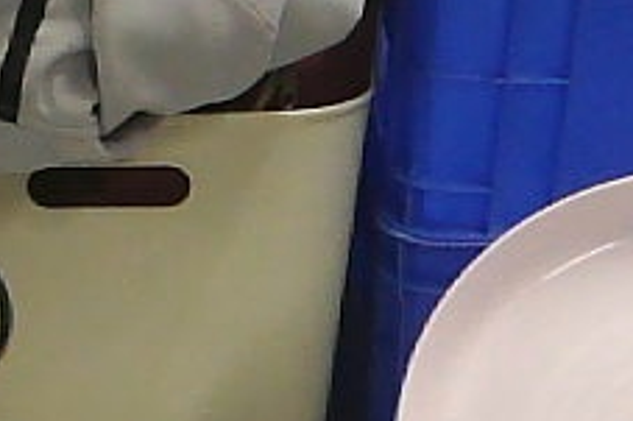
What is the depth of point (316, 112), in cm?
65.3
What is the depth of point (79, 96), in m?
0.537
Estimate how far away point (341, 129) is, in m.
0.648
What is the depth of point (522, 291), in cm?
43.1
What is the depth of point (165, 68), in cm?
54.3
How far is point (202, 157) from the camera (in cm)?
64.1
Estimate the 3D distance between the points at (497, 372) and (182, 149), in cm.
25.3
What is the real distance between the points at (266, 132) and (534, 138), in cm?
12.8
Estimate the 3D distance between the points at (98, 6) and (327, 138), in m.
0.163
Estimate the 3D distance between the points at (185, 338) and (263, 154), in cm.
10.4
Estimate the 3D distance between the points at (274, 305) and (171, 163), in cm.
9.1
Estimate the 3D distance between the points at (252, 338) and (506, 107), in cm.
16.5
